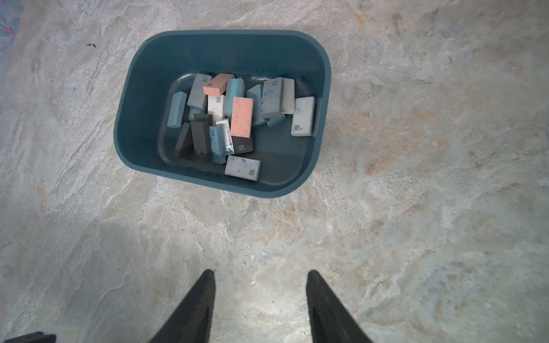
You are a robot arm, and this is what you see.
Projected onto the approach axis, the distance from the fingertips to the storage box located at (142, 119) comes to 20.2 cm.
Aiming the tool tip at the storage box located at (142, 119) without moving forward requires 16.6 cm to the left and 2.9 cm up.
